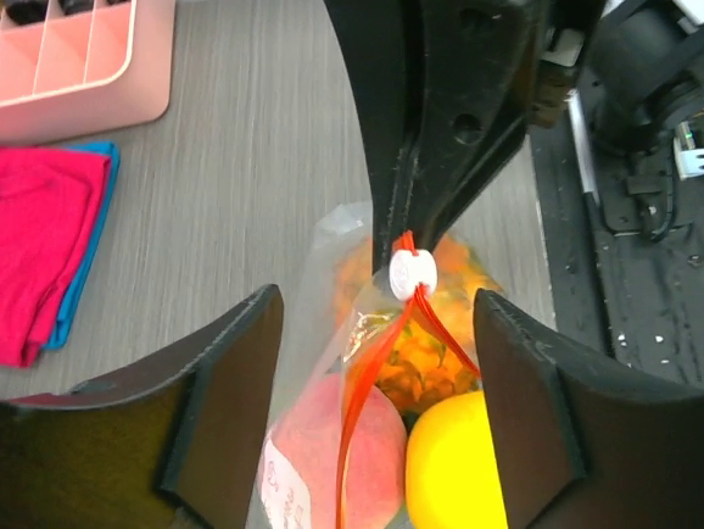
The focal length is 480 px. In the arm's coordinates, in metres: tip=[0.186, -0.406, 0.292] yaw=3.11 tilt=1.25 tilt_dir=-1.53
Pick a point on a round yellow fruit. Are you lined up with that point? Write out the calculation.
Round yellow fruit: pixel (453, 485)
Spot straight below the gripper: (422, 345)
Offset right in the image ≈ 0.014 m
Offset up in the image ≈ -0.062 m
Image right, in the arm's axes = (cos(yaw), sin(yaw)) = (cos(3.11), sin(3.11)) = (-1.000, 0.032)
Image up, in the arm's axes = (-sin(yaw), cos(yaw)) = (-0.032, -1.000)
Move = offset right × image right + offset up × image up = 0.014 × (-1.000, 0.032) + (-0.062) × (-0.032, -1.000) = (-0.012, 0.062) m
Target = tip + move = (0.186, -0.406) + (-0.012, 0.062) = (0.174, -0.344) m
Length of the move = √((-0.012)² + 0.062²) = 0.063 m
Lined up (within 0.02 m)? 0.063 ≥ 0.02, so no
